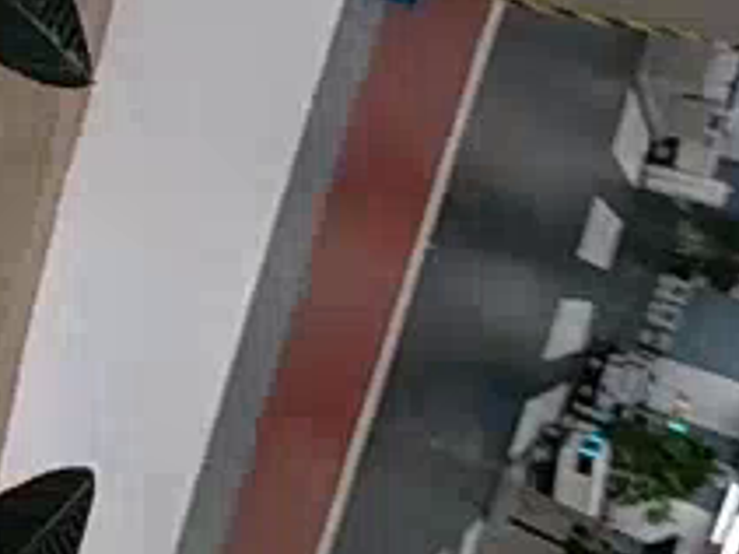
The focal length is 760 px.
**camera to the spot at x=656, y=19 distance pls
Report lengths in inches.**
100.2 in

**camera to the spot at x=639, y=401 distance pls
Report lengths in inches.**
387.4 in

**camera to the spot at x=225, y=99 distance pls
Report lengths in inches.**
18.8 in

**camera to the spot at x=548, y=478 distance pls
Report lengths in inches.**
292.3 in

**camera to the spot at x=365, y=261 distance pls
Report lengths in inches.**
108.6 in

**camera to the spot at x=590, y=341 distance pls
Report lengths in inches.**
342.3 in

